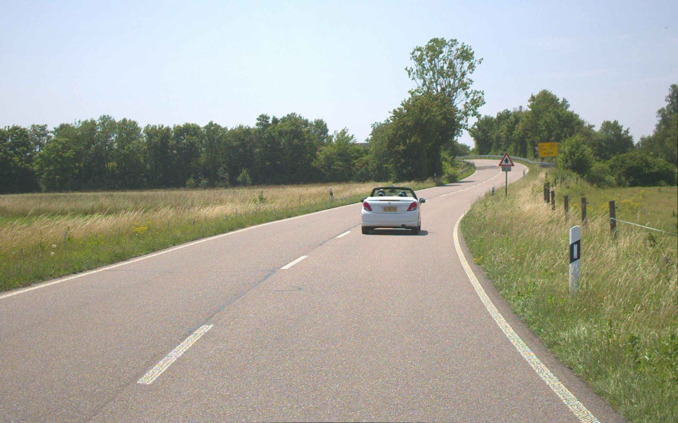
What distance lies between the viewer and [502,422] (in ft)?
26.1

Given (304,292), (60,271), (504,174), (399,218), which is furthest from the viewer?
(504,174)

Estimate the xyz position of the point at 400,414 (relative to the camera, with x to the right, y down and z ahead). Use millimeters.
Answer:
(437, 1404, 8227)

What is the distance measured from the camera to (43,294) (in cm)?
1654

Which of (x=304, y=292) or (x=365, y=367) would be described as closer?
(x=365, y=367)

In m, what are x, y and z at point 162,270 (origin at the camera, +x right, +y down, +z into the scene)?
(-3.05, 1.09, 21.10)

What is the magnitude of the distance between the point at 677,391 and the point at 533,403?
1.03 meters

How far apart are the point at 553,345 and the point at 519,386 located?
2244mm

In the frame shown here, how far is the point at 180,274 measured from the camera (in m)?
20.3

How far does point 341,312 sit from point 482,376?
4.75m

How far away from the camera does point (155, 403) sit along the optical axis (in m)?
8.39

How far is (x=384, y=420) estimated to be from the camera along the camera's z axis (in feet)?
26.1

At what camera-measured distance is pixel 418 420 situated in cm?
804

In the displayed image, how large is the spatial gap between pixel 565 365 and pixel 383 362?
5.21ft

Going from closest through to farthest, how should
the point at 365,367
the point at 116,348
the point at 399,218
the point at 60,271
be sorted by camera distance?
1. the point at 365,367
2. the point at 116,348
3. the point at 60,271
4. the point at 399,218

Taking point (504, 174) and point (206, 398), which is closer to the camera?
point (206, 398)

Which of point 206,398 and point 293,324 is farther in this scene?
point 293,324

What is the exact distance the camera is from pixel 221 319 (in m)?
13.6

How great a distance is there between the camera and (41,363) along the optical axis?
10277 mm

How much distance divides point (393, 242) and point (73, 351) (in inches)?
769

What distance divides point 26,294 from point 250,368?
24.4 feet

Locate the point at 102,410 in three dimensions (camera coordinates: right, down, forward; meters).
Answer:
(-1.60, 1.38, 8.24)

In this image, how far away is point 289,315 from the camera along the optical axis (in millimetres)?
14008
